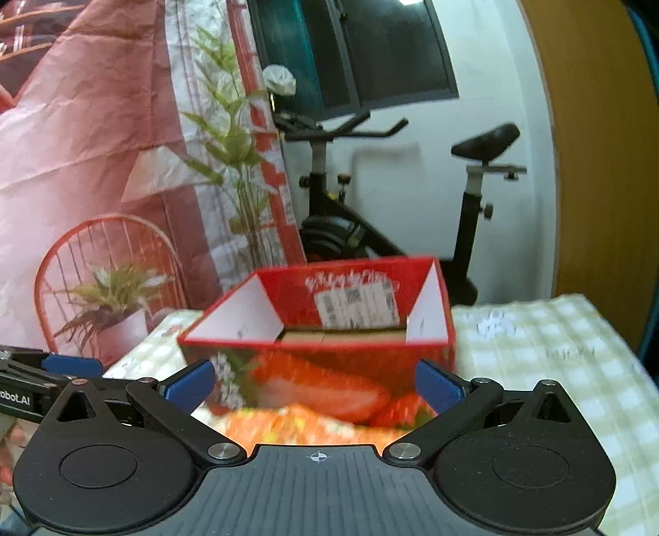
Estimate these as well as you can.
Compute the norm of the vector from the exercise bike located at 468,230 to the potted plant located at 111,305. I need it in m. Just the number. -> 1.053
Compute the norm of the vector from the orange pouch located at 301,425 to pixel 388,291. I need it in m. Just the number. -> 0.273
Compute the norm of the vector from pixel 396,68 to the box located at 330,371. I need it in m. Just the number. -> 1.437
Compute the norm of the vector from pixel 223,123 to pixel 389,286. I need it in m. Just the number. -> 0.743
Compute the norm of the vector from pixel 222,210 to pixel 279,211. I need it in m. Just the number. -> 0.252
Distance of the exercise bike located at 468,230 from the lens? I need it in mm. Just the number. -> 908
